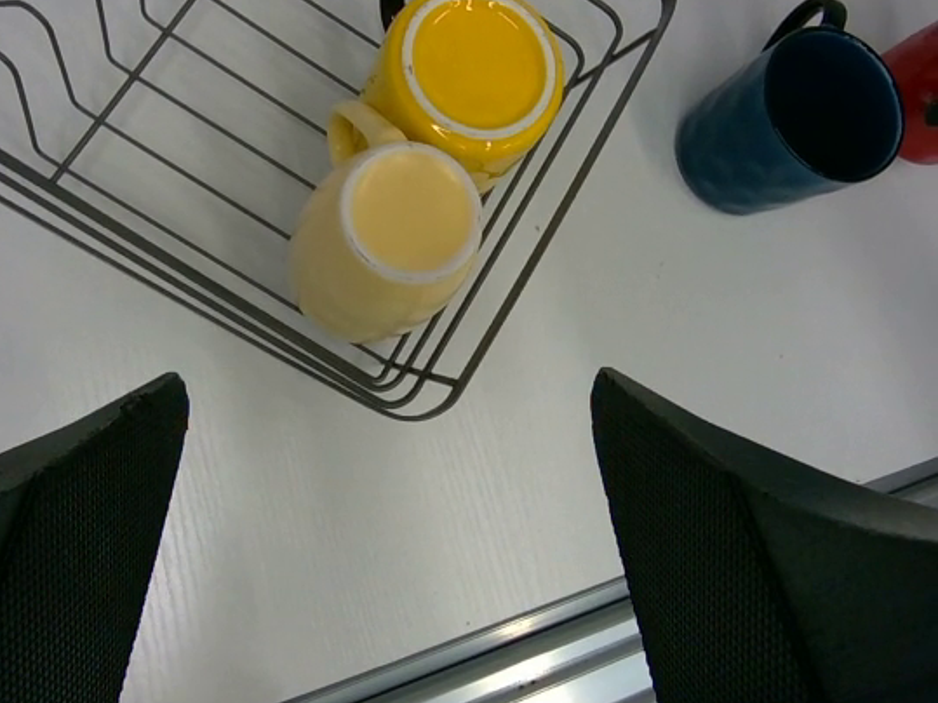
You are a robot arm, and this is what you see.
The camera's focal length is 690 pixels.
Moving right, would the gripper be retreating from the orange-yellow mug located at [469, 70]? Write 1 for yes and 0 for no.
0
In image coordinates, must the orange-yellow mug located at [469, 70] move up or down to reach the pale yellow mug located at [383, 249]?
down
Relative position in the image: is the red mug located at [912, 61] right or left of the orange-yellow mug located at [469, 70]?
right
